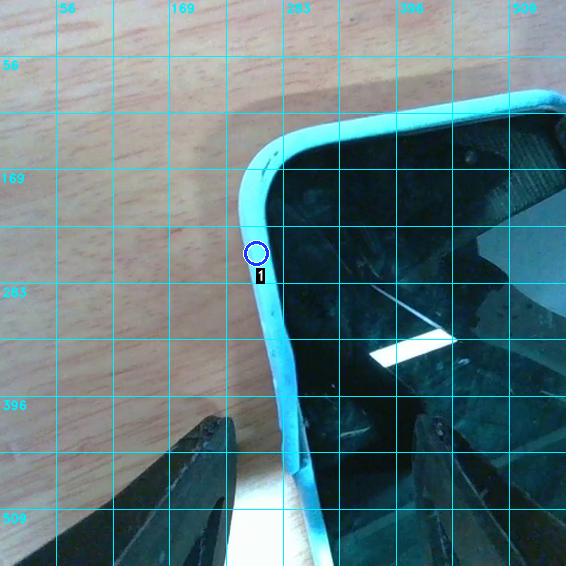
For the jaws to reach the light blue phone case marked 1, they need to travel 0.012 meters to the left, 0.041 meters up and 0.004 meters forward.
